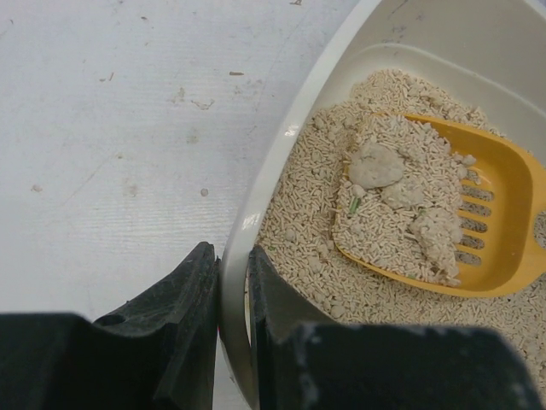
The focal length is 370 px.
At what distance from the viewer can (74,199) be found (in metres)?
0.29

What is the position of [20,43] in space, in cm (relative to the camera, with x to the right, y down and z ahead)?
(-22.2, -14.2, 30.6)

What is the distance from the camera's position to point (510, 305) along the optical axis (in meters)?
0.28

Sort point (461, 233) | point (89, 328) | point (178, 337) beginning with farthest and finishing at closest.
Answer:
point (461, 233) > point (178, 337) > point (89, 328)

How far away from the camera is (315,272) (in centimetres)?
23.7

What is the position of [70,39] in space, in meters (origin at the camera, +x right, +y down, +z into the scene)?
(-0.179, -0.146, 0.312)

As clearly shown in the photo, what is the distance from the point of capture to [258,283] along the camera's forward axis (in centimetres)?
10.0

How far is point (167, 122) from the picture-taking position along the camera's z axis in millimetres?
310

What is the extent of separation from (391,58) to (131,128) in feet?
0.70

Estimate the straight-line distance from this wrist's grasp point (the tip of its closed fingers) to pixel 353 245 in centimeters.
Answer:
11.1

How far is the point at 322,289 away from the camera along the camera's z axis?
23.7 cm

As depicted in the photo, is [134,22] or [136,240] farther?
[134,22]

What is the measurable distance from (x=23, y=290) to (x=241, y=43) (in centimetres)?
27.6

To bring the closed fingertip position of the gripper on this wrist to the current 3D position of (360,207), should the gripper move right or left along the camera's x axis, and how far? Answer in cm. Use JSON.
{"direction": "right", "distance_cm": 7.2}

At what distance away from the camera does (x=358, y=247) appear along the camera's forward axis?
0.778 feet

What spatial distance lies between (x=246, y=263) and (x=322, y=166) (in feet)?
0.43

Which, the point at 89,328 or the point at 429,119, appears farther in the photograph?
the point at 429,119

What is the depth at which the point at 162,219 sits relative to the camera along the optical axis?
29.5cm

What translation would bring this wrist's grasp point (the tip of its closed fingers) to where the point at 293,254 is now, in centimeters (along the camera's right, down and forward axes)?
(2.9, 1.3, 8.6)

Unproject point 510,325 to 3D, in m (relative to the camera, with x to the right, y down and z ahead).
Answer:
(0.169, 0.086, 0.273)

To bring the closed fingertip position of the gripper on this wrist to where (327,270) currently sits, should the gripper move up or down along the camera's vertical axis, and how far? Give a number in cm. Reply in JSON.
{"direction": "down", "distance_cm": 2.3}

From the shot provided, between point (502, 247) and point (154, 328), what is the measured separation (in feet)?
0.80

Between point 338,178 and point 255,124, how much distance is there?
10.5 cm

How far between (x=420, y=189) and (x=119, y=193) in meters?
0.23

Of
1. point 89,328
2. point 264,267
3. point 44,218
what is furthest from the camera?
point 44,218

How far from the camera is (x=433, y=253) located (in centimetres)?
24.0

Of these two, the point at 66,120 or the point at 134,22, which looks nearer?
the point at 66,120
